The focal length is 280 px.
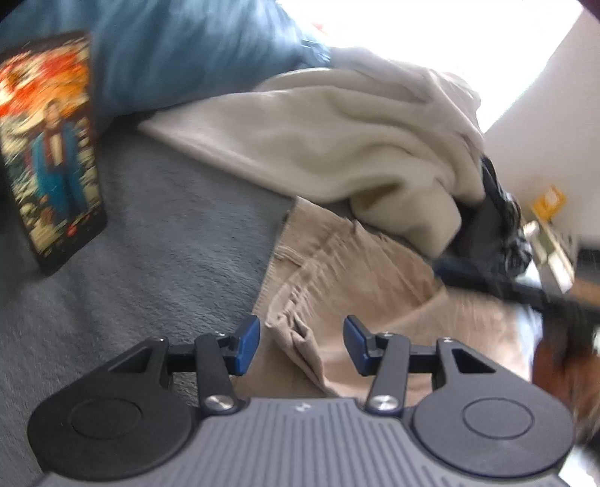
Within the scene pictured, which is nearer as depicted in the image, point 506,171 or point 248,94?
point 248,94

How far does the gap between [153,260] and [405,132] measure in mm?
339

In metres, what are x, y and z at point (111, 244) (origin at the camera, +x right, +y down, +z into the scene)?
(-0.140, -0.008, 0.172)

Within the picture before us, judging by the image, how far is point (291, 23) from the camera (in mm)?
450

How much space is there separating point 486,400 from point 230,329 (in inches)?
6.53

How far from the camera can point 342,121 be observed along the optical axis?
0.35 meters

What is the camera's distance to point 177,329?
0.17m

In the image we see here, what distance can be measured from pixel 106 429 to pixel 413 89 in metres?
0.43

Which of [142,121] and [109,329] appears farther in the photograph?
[142,121]

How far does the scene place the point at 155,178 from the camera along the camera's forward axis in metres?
0.23

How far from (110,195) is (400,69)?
1.264ft

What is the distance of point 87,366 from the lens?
0.12 m

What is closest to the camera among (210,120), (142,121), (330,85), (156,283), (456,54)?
(156,283)

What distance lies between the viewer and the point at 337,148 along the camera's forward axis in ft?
1.09

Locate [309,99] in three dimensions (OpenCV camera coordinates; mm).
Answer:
(10, -215, 343)

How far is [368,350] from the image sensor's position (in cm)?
9.4

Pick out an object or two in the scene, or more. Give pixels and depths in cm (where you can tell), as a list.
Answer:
- cream garment (338, 135): 33.8 cm
- grey bed cover (150, 244): 18.9 cm
- tan corduroy trousers (360, 285)

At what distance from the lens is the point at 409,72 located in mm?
308
